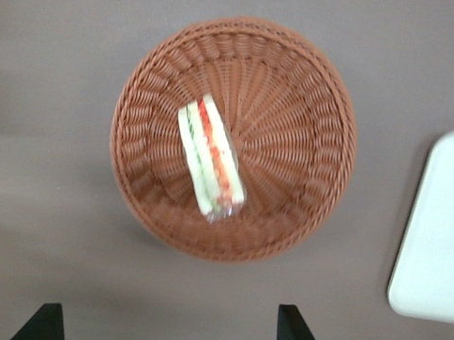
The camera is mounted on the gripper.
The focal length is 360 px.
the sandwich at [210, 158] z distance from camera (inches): 16
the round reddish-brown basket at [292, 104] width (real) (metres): 0.29
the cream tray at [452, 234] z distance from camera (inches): 20
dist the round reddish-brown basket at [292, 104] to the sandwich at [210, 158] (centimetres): 14
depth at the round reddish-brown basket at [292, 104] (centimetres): 46
